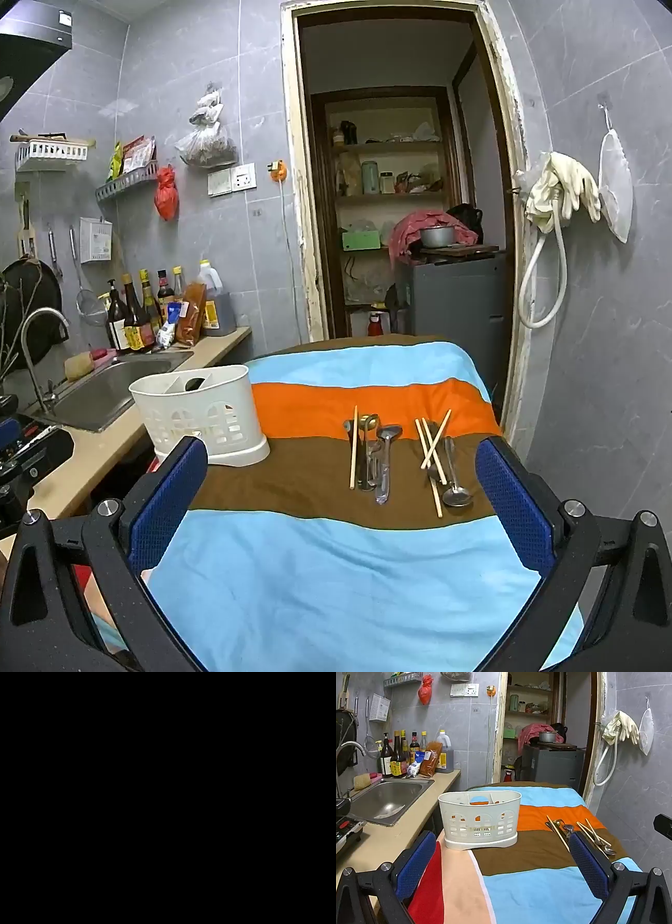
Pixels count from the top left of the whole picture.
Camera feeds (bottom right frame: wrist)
I'm curious how wide the white slotted utensil caddy at (479, 821) is. Roughly is fine. Use a full sentence.

Edge to edge, the white slotted utensil caddy at (479, 821) spans 18 cm.

What's the z-distance of the white slotted utensil caddy at (479, 821) from the camera? Roughly is fine. Use a full sentence.

The range from the camera to the white slotted utensil caddy at (479, 821) is 34 cm.

Which has the larger depth value, the steel sink at (388, 798) or the counter at (383, 840)? Use a full sentence.

Checking the steel sink at (388, 798) against the counter at (383, 840), the farther from the camera turns out to be the steel sink.

